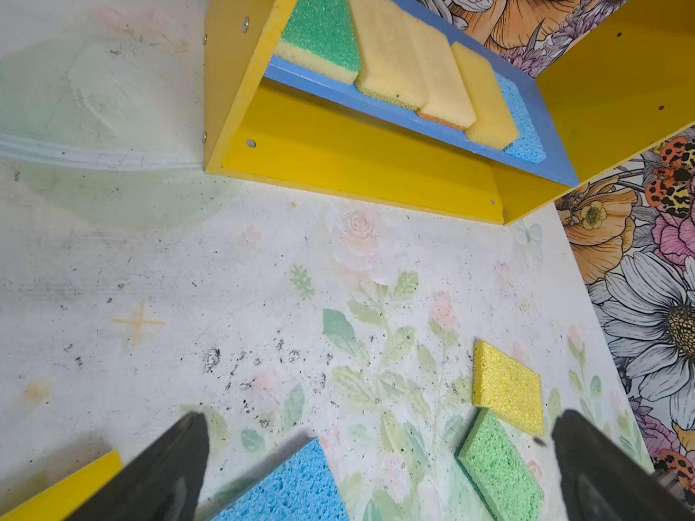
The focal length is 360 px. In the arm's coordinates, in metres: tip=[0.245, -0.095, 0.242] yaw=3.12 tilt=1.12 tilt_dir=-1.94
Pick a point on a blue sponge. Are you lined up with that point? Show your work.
Blue sponge: pixel (288, 519)
Where the gripper would land, going straight down: (195, 454)
Gap right in the picture ≈ 0.071 m
Gap up in the picture ≈ -0.039 m
Picture right, in the arm's axes = (cos(yaw), sin(yaw)) = (cos(3.12), sin(3.12)) = (-1.000, 0.022)
Picture up, in the arm's axes = (-sin(yaw), cos(yaw)) = (-0.022, -1.000)
Move = gap right × picture right + gap up × picture up = 0.071 × (-1.000, 0.022) + (-0.039) × (-0.022, -1.000) = (-0.070, 0.041) m
New position = tip + move = (0.245, -0.095) + (-0.070, 0.041) = (0.175, -0.054) m
Length of the move = √((-0.070)² + 0.041²) = 0.081 m
Lined up (within 0.02 m)? 0.081 ≥ 0.02, so no
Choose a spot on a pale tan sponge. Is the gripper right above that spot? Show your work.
Pale tan sponge: pixel (492, 131)
Where the gripper would land, going straight down: (195, 454)
Gap right in the picture ≈ 0.200 m
Gap up in the picture ≈ 0.279 m
Picture right, in the arm's axes = (cos(yaw), sin(yaw)) = (cos(3.12), sin(3.12)) = (-1.000, 0.022)
Picture up, in the arm's axes = (-sin(yaw), cos(yaw)) = (-0.022, -1.000)
Move = gap right × picture right + gap up × picture up = 0.200 × (-1.000, 0.022) + 0.279 × (-0.022, -1.000) = (-0.206, -0.275) m
New position = tip + move = (0.245, -0.095) + (-0.206, -0.275) = (0.039, -0.370) m
Length of the move = √((-0.206)² + (-0.275)²) = 0.344 m
Lined up (within 0.02 m)? 0.344 ≥ 0.02, so no
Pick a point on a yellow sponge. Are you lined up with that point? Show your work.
Yellow sponge: pixel (507, 384)
Where the gripper would land, going straight down: (195, 454)
Gap right in the picture ≈ 0.355 m
Gap up in the picture ≈ 0.072 m
Picture right, in the arm's axes = (cos(yaw), sin(yaw)) = (cos(3.12), sin(3.12)) = (-1.000, 0.022)
Picture up, in the arm's axes = (-sin(yaw), cos(yaw)) = (-0.022, -1.000)
Move = gap right × picture right + gap up × picture up = 0.355 × (-1.000, 0.022) + 0.072 × (-0.022, -1.000) = (-0.357, -0.064) m
New position = tip + move = (0.245, -0.095) + (-0.357, -0.064) = (-0.112, -0.159) m
Length of the move = √((-0.357)² + (-0.064)²) = 0.363 m
Lined up (within 0.02 m)? 0.363 ≥ 0.02, so no
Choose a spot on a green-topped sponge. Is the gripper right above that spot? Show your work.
Green-topped sponge: pixel (503, 479)
Where the gripper would land, going straight down: (195, 454)
Gap right in the picture ≈ 0.320 m
Gap up in the picture ≈ -0.023 m
Picture right, in the arm's axes = (cos(yaw), sin(yaw)) = (cos(3.12), sin(3.12)) = (-1.000, 0.022)
Picture up, in the arm's axes = (-sin(yaw), cos(yaw)) = (-0.022, -1.000)
Move = gap right × picture right + gap up × picture up = 0.320 × (-1.000, 0.022) + (-0.023) × (-0.022, -1.000) = (-0.319, 0.030) m
New position = tip + move = (0.245, -0.095) + (-0.319, 0.030) = (-0.074, -0.065) m
Length of the move = √((-0.319)² + 0.030²) = 0.320 m
Lined up (within 0.02 m)? 0.320 ≥ 0.02, so no
